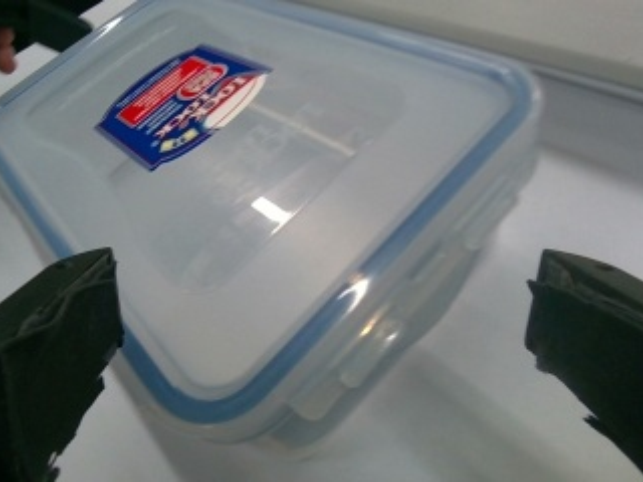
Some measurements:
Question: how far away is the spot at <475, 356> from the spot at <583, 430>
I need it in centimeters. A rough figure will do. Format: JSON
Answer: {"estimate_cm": 3}

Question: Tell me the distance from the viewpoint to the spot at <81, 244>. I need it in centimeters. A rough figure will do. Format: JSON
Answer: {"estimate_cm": 12}

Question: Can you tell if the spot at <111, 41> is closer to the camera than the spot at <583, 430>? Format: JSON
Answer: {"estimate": false}

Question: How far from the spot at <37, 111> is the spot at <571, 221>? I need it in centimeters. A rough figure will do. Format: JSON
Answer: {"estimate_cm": 21}

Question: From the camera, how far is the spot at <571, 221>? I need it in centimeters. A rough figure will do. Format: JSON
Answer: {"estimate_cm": 17}

